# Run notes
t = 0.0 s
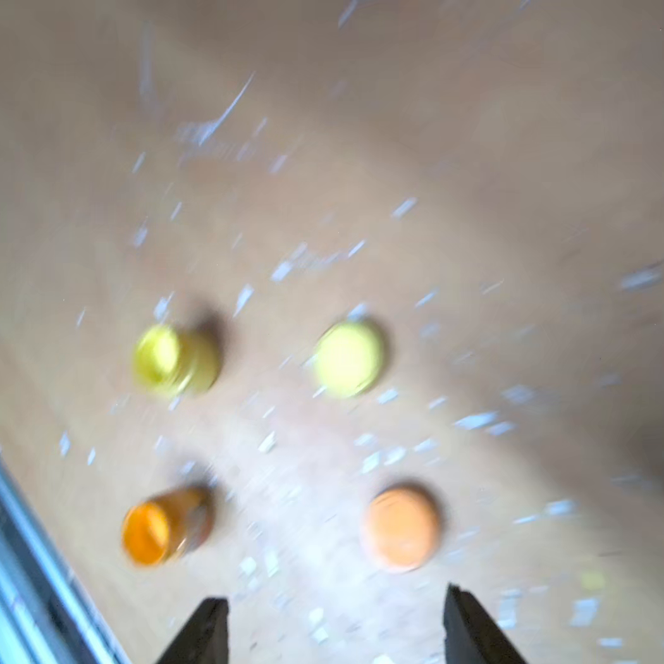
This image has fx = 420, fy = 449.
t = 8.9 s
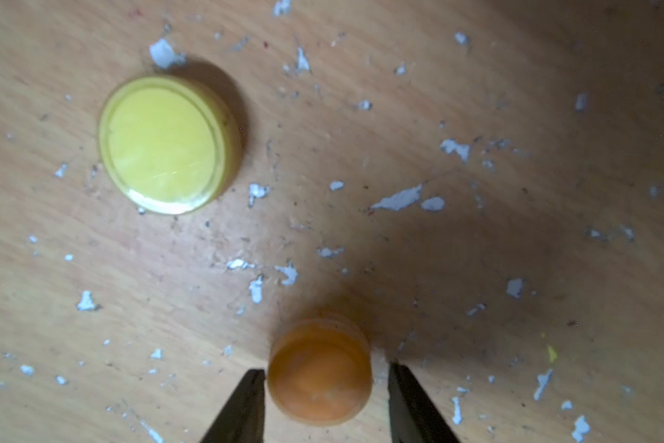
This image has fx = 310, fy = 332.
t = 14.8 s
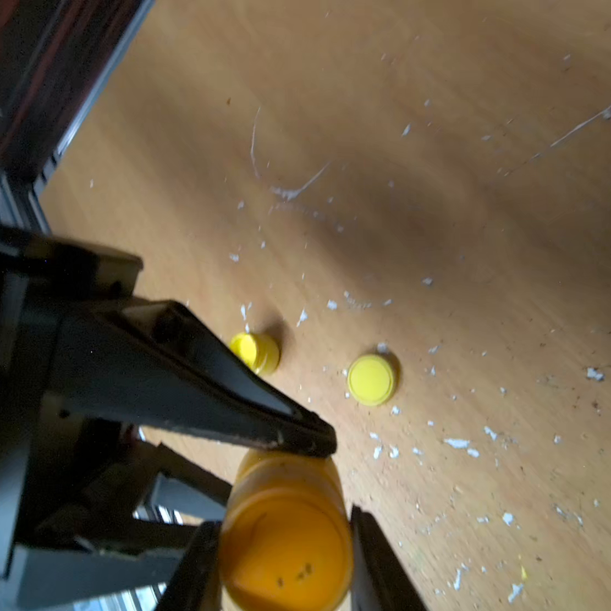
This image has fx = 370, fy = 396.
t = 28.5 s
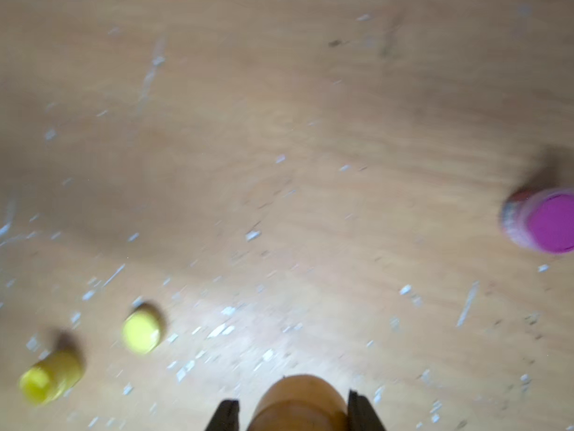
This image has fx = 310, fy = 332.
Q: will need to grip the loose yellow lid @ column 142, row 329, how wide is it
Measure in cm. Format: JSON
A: {"result_cm": 3.7}
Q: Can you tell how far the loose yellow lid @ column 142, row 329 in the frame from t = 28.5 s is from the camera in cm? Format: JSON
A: {"result_cm": 26.2}
